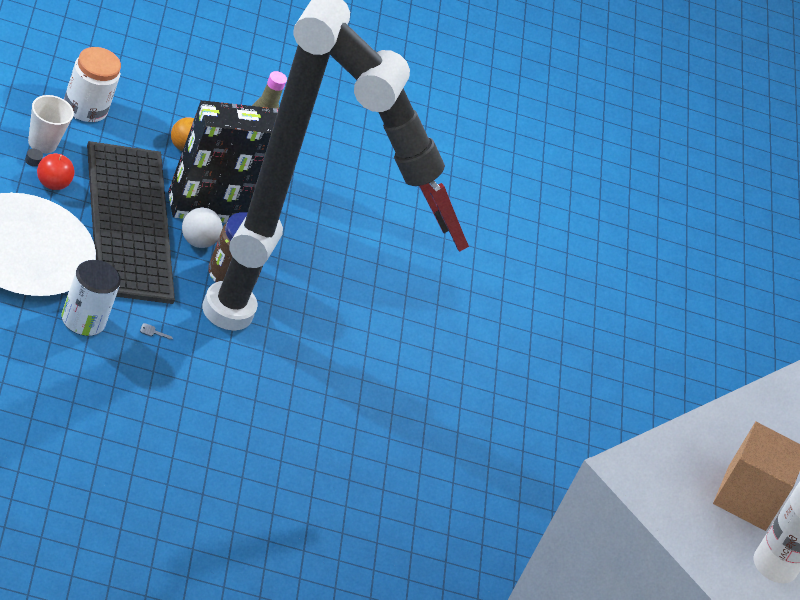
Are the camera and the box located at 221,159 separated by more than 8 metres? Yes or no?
no
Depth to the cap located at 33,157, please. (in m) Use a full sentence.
The distance between the camera and the cap located at 33,157 comes out to 4.8 metres.
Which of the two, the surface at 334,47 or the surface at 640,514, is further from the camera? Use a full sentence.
Seen from the camera, of the surface at 334,47 and the surface at 640,514 the further one is the surface at 334,47.
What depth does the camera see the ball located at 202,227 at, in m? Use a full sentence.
Seen from the camera, the ball located at 202,227 lies at a depth of 4.8 metres.
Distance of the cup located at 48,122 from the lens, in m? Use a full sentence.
Measured from the camera, the cup located at 48,122 is 4.8 metres away.
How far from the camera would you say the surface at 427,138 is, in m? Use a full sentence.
The distance between the camera and the surface at 427,138 comes out to 4.4 metres.
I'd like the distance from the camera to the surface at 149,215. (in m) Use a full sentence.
From where the picture was taken, the surface at 149,215 is about 4.8 metres away.
